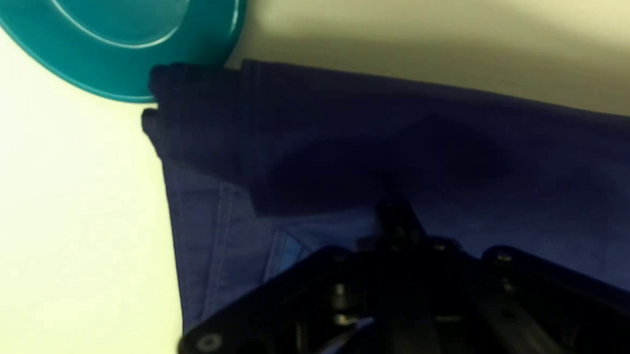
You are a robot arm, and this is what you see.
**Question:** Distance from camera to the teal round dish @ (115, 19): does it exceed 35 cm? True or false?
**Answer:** False.

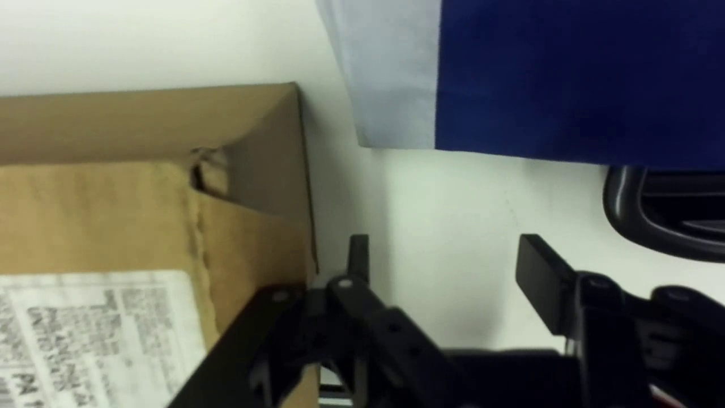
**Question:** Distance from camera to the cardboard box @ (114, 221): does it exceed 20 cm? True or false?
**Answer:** False.

